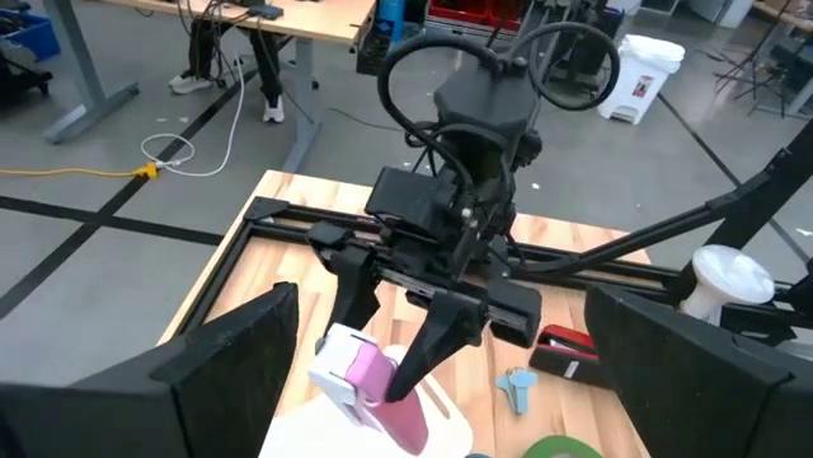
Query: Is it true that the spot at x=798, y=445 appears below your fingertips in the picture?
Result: yes
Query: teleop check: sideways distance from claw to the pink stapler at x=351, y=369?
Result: left: 4.5 cm
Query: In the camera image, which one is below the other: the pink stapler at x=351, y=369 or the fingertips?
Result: the pink stapler at x=351, y=369
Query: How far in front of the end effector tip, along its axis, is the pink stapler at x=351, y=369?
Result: 10.4 cm
